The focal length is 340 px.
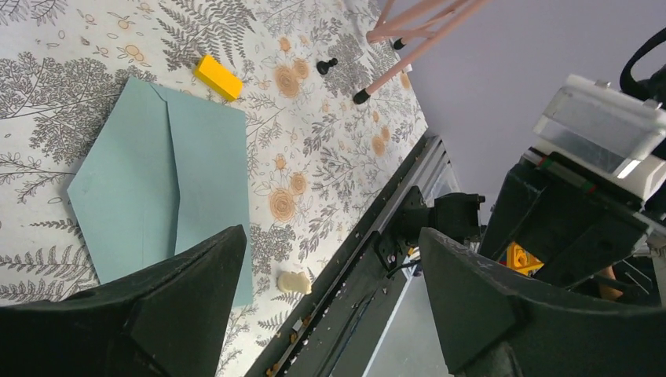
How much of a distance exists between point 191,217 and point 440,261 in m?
0.276

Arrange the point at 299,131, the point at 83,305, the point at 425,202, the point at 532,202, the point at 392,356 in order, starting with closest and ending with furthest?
the point at 83,305, the point at 532,202, the point at 299,131, the point at 392,356, the point at 425,202

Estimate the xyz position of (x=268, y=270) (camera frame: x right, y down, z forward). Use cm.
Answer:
(-7.7, 9.1, 39.1)

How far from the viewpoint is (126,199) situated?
29.1cm

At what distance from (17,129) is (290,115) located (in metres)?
0.281

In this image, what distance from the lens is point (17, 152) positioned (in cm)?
24.2

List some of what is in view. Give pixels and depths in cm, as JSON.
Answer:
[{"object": "yellow block", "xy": [218, 77], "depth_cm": 36.7}, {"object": "envelope", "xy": [157, 181], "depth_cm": 31.3}]

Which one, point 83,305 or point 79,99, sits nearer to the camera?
point 83,305

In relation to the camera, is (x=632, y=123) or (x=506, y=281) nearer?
(x=506, y=281)

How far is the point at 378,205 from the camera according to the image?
59.3cm

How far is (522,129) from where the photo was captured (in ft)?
2.423

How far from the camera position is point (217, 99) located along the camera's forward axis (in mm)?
376

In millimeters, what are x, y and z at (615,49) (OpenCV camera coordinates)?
(497, -252, 591)

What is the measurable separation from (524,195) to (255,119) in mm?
313

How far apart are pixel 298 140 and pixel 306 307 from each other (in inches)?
8.66

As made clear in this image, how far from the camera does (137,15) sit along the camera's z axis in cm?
32.2

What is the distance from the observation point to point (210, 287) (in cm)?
10.8

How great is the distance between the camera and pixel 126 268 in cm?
28.2
